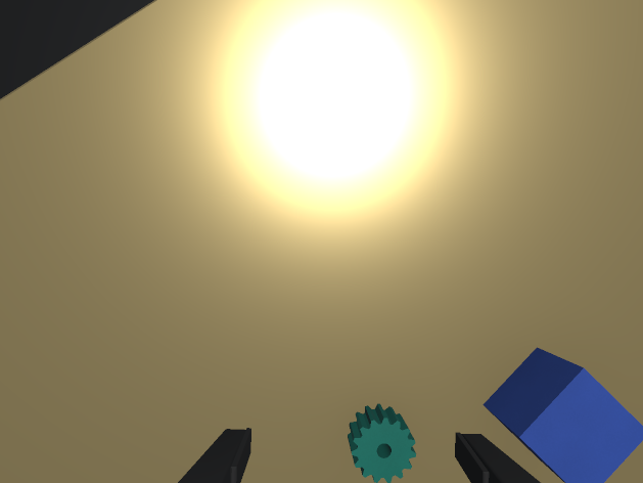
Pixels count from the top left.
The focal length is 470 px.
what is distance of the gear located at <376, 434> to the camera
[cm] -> about 23.3 cm
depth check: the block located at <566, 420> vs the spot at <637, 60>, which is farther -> the spot at <637, 60>
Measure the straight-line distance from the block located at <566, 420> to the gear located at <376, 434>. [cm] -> about 8.7 cm
